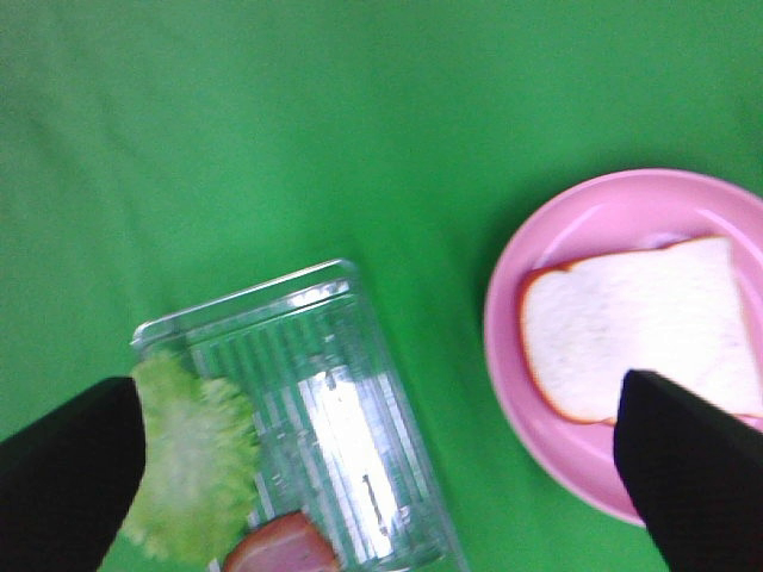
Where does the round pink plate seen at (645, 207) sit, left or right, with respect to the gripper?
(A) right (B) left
(A)
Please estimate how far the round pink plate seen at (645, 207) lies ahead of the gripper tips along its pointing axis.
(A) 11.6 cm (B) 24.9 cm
(B)
